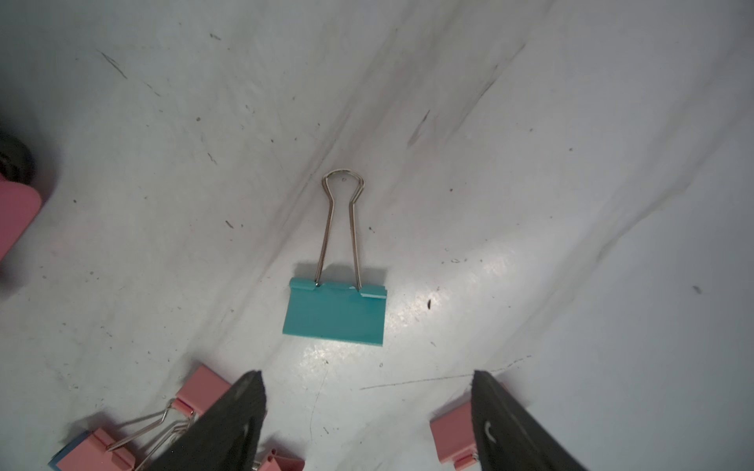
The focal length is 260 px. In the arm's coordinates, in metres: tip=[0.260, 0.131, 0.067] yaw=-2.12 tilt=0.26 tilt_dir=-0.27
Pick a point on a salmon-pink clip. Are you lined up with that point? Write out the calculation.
Salmon-pink clip: pixel (85, 455)
Where the gripper would land: (375, 328)
Error right in the picture ≈ -0.180 m
Error up in the picture ≈ -0.089 m
Picture right, in the arm's axes = (cos(yaw), sin(yaw)) = (cos(-2.12), sin(-2.12)) = (-0.522, -0.853)
Picture up, in the arm's axes = (-sin(yaw), cos(yaw)) = (0.853, -0.522)
Move = error right × picture right + error up × picture up = -0.180 × (-0.522, -0.853) + (-0.089) × (0.853, -0.522) = (0.018, 0.200) m
New position = tip + move = (0.260, 0.131) + (0.018, 0.200) = (0.278, 0.331) m
Length of the move = √(0.018² + 0.200²) = 0.201 m
Lined up (within 0.02 m)? 0.201 ≥ 0.02, so no
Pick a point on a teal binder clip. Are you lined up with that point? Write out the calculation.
Teal binder clip: pixel (336, 311)
Where the gripper would land: (375, 328)
Error right in the picture ≈ -0.020 m
Error up in the picture ≈ 0.006 m
Picture right, in the arm's axes = (cos(yaw), sin(yaw)) = (cos(-2.12), sin(-2.12)) = (-0.522, -0.853)
Picture up, in the arm's axes = (-sin(yaw), cos(yaw)) = (0.853, -0.522)
Move = error right × picture right + error up × picture up = -0.020 × (-0.522, -0.853) + 0.006 × (0.853, -0.522) = (0.016, 0.014) m
New position = tip + move = (0.260, 0.131) + (0.016, 0.014) = (0.276, 0.145) m
Length of the move = √(0.016² + 0.014²) = 0.021 m
Lined up (within 0.02 m)? 0.021 ≥ 0.02, so no
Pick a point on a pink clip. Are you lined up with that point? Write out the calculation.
Pink clip: pixel (451, 427)
Where the gripper would land: (375, 328)
Error right in the picture ≈ 0.043 m
Error up in the picture ≈ -0.059 m
Picture right, in the arm's axes = (cos(yaw), sin(yaw)) = (cos(-2.12), sin(-2.12)) = (-0.522, -0.853)
Picture up, in the arm's axes = (-sin(yaw), cos(yaw)) = (0.853, -0.522)
Move = error right × picture right + error up × picture up = 0.043 × (-0.522, -0.853) + (-0.059) × (0.853, -0.522) = (-0.073, -0.006) m
New position = tip + move = (0.260, 0.131) + (-0.073, -0.006) = (0.187, 0.125) m
Length of the move = √((-0.073)² + (-0.006)²) = 0.073 m
Lined up (within 0.02 m)? 0.073 ≥ 0.02, so no
